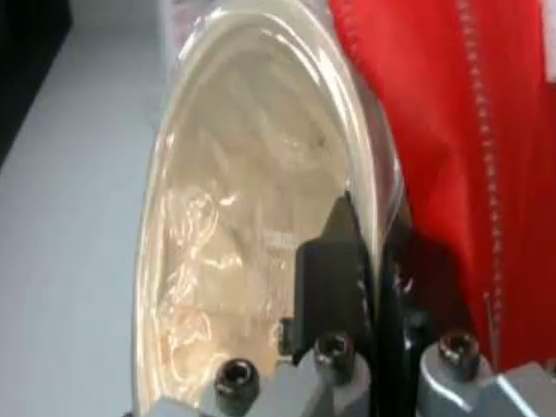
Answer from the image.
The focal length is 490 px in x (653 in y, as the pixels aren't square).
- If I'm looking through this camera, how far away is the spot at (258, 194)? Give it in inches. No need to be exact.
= 8
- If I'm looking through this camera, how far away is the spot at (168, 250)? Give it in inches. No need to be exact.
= 9
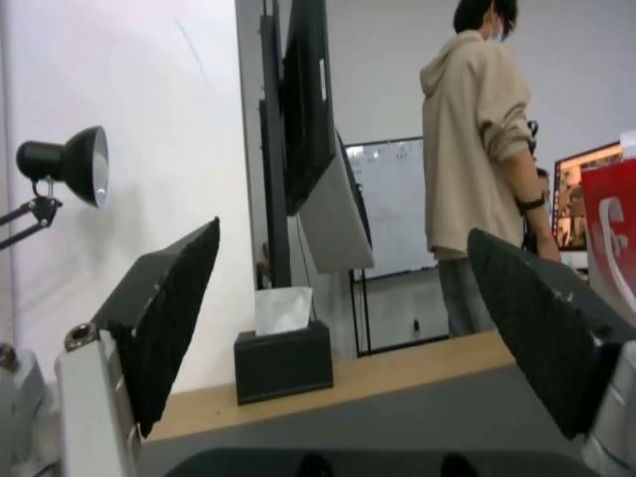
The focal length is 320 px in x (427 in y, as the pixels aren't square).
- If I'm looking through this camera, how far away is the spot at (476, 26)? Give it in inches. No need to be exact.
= 54
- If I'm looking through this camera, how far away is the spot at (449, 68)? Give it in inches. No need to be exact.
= 49
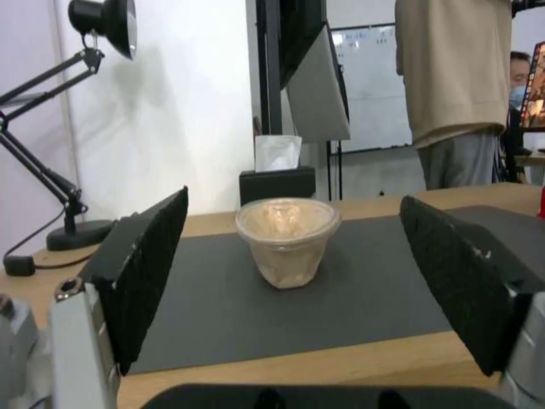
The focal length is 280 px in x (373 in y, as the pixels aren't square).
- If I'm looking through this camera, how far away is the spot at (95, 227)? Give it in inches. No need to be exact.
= 27
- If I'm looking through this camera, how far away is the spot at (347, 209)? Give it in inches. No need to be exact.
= 30
